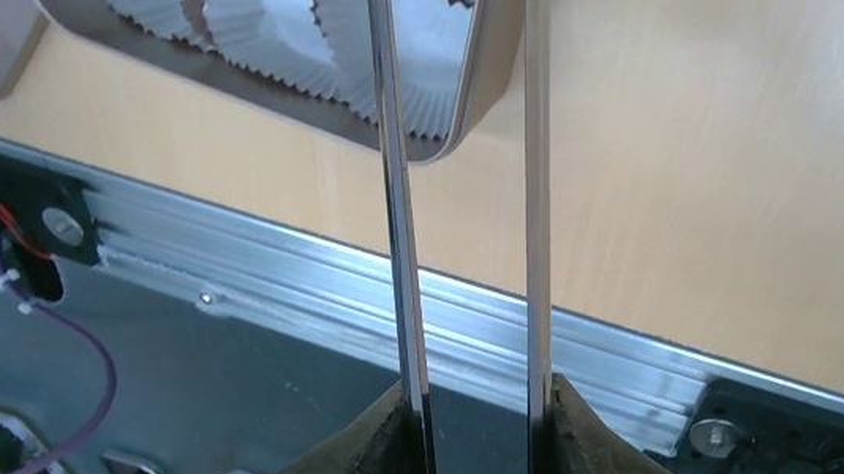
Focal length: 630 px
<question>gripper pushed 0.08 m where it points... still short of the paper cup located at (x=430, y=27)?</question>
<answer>Yes.</answer>
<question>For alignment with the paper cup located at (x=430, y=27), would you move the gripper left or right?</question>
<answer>left</answer>
